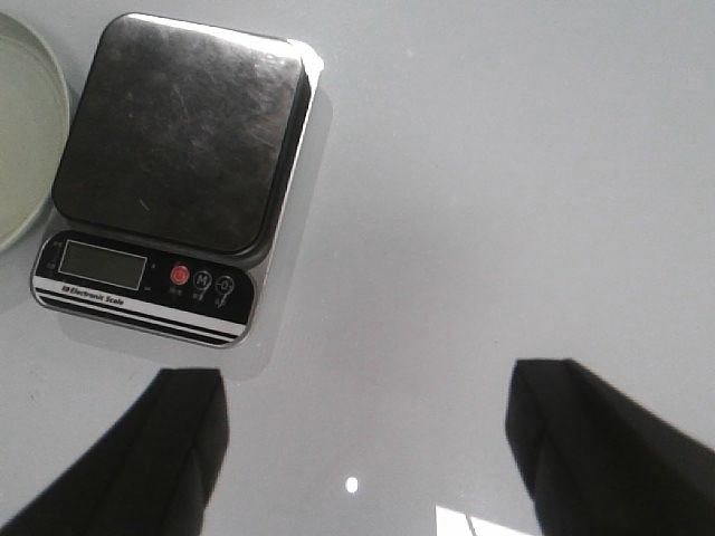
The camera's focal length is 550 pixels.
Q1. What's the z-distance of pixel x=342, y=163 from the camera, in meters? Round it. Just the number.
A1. 0.38

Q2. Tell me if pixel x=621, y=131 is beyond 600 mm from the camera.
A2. nope

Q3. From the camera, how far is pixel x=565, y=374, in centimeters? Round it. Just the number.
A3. 11

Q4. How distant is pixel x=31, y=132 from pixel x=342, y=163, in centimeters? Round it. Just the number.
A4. 22

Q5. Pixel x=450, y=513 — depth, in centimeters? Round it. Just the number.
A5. 33

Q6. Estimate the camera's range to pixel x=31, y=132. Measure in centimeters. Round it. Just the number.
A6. 39

